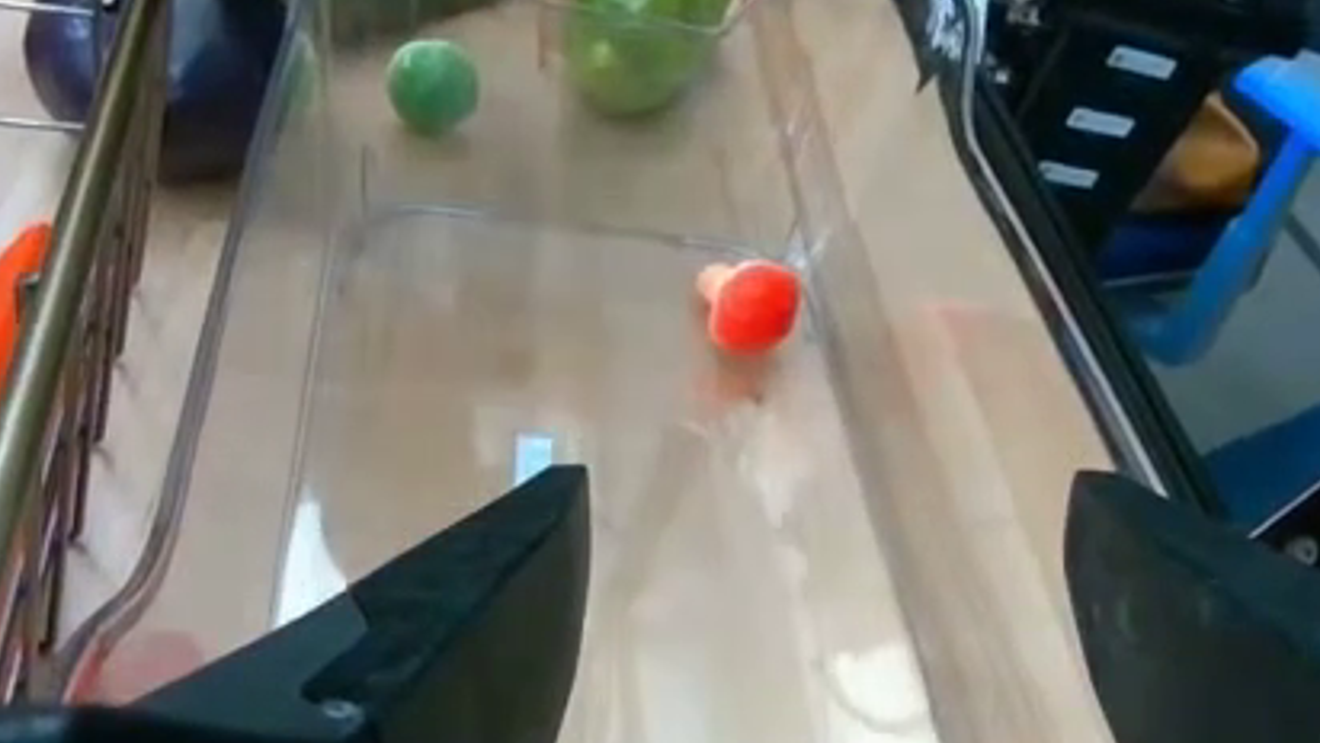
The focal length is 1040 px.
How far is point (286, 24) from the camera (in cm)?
29.5
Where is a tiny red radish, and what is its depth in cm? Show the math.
Location: (754, 309)
Endpoints: (748, 261), (748, 353)
Size in pixels = 353 - 261 = 92 px
Real size ≈ 2.7 cm
Distance from the camera = focal length × real size / size in pixels = 1040 × 2.7 / 92 = 30.5 cm
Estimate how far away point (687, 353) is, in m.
0.31
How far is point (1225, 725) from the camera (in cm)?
7.8
